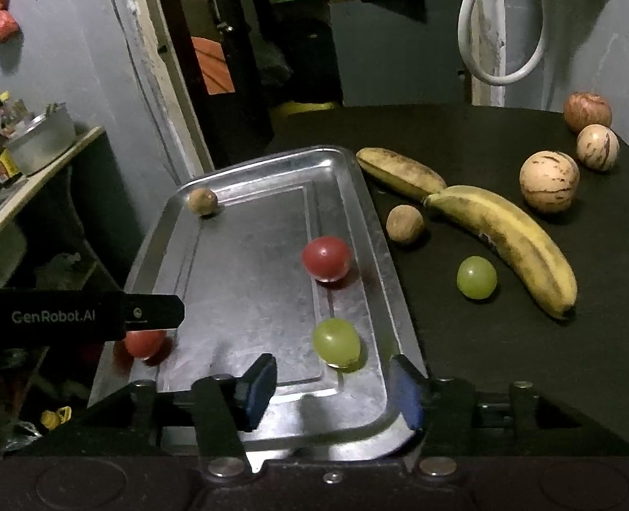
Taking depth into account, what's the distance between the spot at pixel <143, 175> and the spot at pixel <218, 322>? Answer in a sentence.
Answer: As the crow flies, the spot at pixel <143, 175> to the spot at pixel <218, 322> is 858 millimetres.
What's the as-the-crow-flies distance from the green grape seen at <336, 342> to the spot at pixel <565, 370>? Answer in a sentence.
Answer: In the real scene, the green grape seen at <336, 342> and the spot at pixel <565, 370> are separated by 135 millimetres, point to point.
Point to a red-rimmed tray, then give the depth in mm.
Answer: I can't answer that: there isn't a red-rimmed tray in the photo.
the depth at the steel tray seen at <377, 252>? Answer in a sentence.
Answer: Relative to the camera, the steel tray seen at <377, 252> sits at a depth of 238 millimetres.
